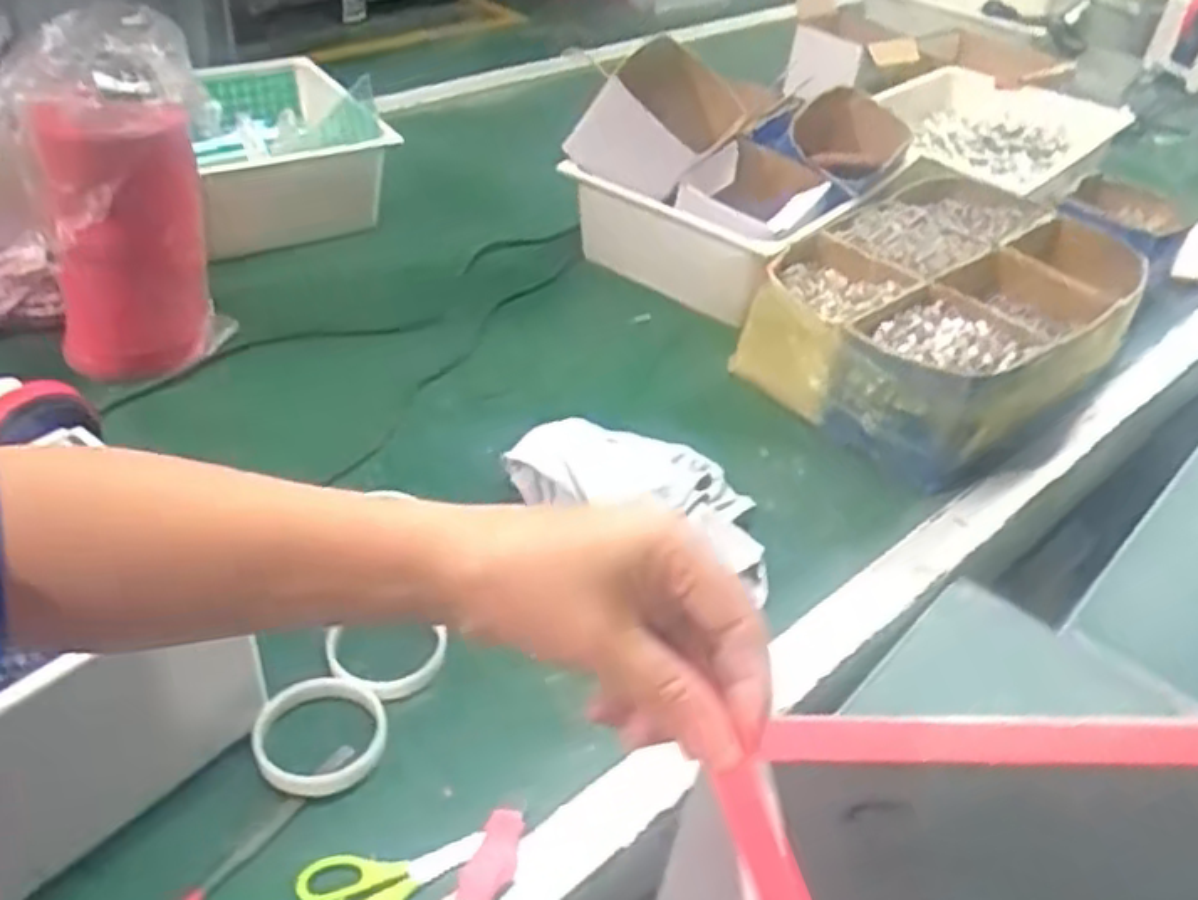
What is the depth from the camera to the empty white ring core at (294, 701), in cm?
67.8
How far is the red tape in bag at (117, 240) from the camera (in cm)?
93.0
